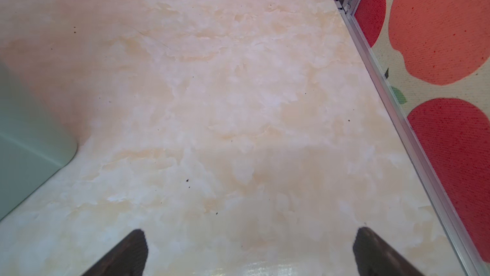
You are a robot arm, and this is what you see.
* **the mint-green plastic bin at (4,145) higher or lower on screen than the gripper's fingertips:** higher
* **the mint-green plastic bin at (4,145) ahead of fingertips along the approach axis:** 78 mm
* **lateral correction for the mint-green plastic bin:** left
